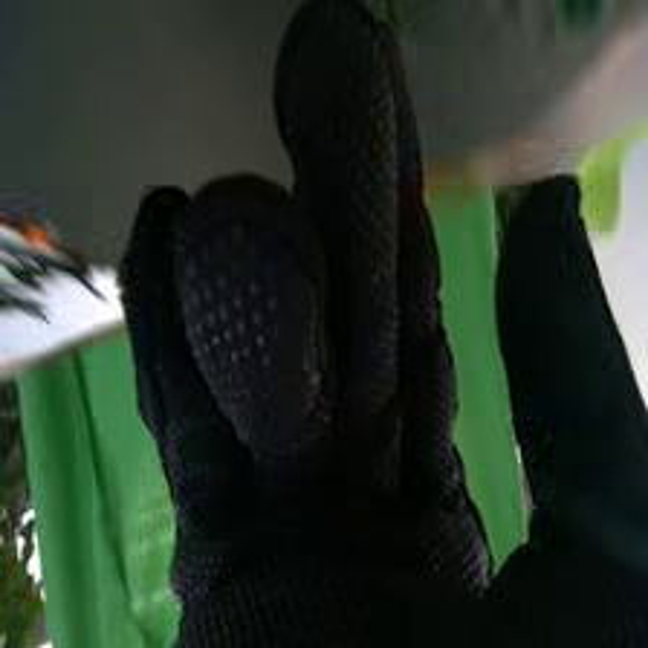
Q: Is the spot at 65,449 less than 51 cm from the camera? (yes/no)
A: No.
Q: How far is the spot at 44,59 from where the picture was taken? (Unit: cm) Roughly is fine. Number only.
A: 11
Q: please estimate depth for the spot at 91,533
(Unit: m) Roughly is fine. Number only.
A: 1.20
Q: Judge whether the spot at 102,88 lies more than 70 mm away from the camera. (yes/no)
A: Yes.
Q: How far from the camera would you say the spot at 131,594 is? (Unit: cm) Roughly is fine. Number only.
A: 121
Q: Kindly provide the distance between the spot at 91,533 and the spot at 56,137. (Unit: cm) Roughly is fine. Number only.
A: 139
